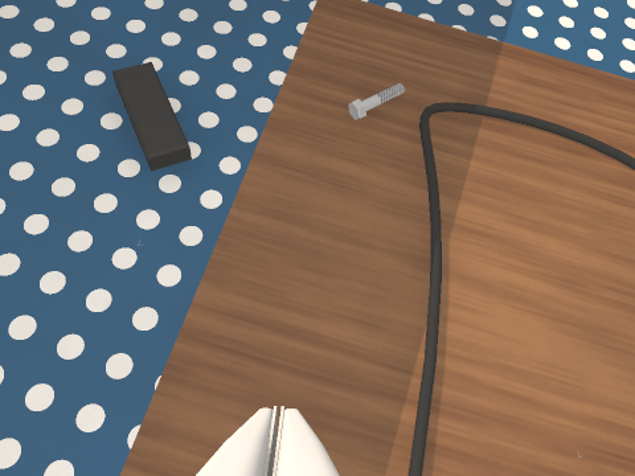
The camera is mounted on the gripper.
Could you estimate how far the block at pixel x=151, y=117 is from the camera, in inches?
Approximately 10.1 in.
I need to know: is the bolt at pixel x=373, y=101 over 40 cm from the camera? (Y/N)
N
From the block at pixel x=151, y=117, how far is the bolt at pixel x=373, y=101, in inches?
Roughly 4.4 in.
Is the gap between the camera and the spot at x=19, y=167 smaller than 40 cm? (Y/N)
Y
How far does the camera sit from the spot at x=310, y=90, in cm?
29.2 cm.
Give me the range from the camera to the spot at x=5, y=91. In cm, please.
It's roughly 26.9 cm from the lens.
